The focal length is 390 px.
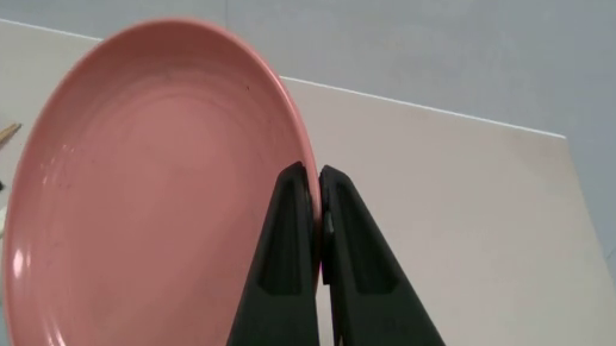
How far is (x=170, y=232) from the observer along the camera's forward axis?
15.5 cm

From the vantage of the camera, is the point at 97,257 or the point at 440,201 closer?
the point at 97,257

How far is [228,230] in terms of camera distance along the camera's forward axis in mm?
144

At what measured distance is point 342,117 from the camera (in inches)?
24.57

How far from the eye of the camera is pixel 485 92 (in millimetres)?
639

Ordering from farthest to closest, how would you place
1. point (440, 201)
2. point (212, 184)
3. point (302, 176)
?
1. point (440, 201)
2. point (212, 184)
3. point (302, 176)

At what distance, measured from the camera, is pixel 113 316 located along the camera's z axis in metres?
0.159

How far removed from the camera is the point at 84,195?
169 mm

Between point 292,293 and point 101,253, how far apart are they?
0.123m

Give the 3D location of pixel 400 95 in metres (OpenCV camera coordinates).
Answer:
(0.160, -0.134, 0.689)

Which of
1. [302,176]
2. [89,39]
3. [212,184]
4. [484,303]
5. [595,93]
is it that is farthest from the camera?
[89,39]

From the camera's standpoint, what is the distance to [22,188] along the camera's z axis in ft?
0.543

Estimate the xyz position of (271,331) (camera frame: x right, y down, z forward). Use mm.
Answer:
(-7, 29, 69)

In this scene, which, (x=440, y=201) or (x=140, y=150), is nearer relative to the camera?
(x=140, y=150)

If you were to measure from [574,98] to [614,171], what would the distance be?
14.5 cm

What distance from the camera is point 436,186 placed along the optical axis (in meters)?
0.496

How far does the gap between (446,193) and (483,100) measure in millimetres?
242

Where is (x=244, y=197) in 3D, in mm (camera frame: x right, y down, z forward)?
(-23, 9, 142)

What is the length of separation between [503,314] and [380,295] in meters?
0.328

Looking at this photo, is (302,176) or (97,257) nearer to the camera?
(302,176)

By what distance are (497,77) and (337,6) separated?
278 millimetres

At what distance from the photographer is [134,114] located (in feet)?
0.535

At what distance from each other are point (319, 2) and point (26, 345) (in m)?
0.637
